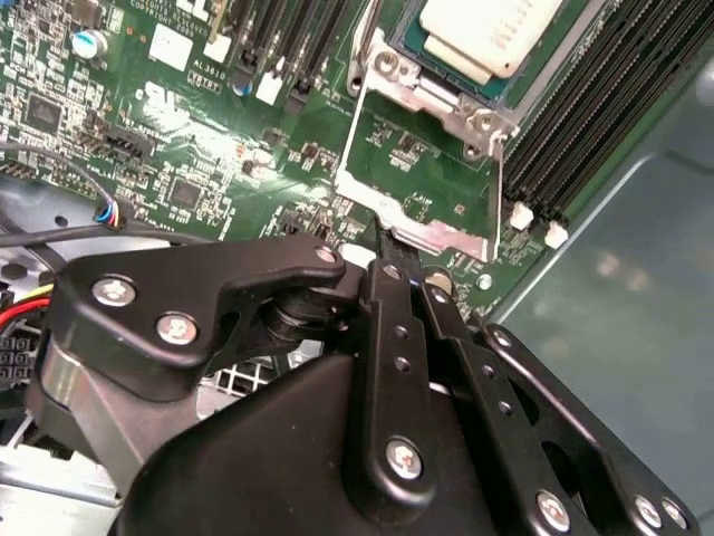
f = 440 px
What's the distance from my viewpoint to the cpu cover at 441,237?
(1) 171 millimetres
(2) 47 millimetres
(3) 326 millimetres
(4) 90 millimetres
(1)
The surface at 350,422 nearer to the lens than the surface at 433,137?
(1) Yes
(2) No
(1)
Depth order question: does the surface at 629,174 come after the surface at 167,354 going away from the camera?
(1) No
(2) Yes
(2)
